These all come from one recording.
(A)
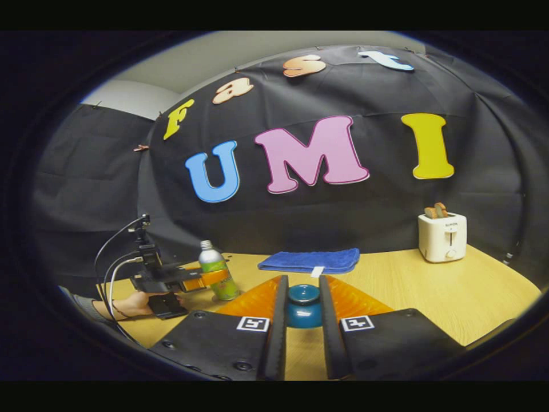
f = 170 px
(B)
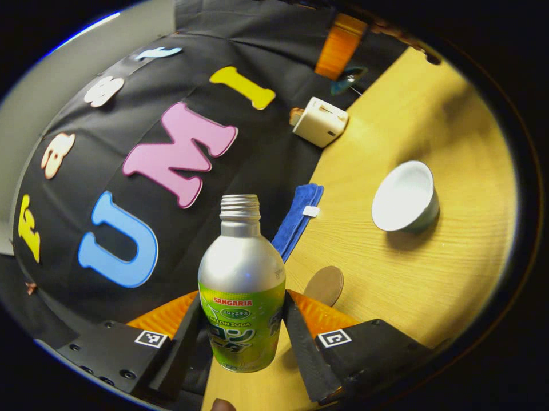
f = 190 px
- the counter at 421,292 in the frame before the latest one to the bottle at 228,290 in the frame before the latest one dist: 43.6 centimeters
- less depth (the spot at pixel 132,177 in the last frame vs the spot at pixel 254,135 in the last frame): the spot at pixel 132,177 in the last frame
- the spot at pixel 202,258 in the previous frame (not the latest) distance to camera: 35.5 centimeters
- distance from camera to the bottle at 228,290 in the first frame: 36.3 centimeters
